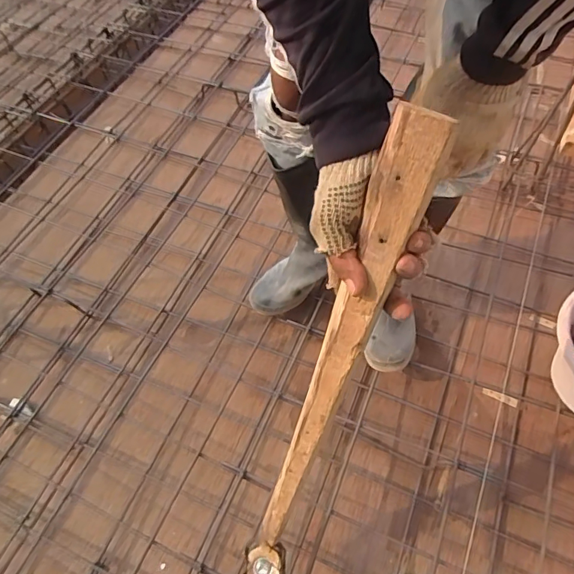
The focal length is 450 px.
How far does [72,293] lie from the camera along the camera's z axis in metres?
1.119

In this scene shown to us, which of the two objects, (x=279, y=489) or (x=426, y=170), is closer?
(x=426, y=170)

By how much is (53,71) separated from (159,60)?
382mm

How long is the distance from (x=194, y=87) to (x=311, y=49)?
1322mm

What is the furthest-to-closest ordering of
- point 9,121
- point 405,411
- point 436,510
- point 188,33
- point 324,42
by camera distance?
point 188,33 > point 9,121 > point 405,411 > point 436,510 > point 324,42

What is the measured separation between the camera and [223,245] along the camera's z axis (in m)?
1.166

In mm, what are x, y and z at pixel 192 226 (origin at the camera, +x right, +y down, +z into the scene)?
(-257, -165, 1223)

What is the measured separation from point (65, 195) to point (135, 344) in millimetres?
563

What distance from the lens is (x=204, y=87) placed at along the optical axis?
1.522 meters

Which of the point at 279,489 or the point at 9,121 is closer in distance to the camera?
the point at 279,489

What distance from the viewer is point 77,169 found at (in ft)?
4.464

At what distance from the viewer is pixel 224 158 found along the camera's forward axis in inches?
53.28

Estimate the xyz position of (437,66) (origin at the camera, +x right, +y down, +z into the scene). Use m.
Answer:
(0.171, -0.250, 0.514)

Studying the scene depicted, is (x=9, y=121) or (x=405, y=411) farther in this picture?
(x=9, y=121)

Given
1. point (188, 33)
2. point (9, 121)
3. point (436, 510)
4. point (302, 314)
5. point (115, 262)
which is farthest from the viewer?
point (188, 33)

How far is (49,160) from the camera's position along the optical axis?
1410mm

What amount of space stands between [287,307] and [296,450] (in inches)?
19.03

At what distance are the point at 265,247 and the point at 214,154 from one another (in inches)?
15.90

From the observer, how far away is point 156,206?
1.270 metres

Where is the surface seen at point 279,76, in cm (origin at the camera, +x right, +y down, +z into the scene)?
(-1.0, -27.2, 58.4)

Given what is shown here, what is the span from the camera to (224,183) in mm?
1282

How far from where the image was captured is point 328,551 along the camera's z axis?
0.783 metres

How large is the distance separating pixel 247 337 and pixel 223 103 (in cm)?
85.3
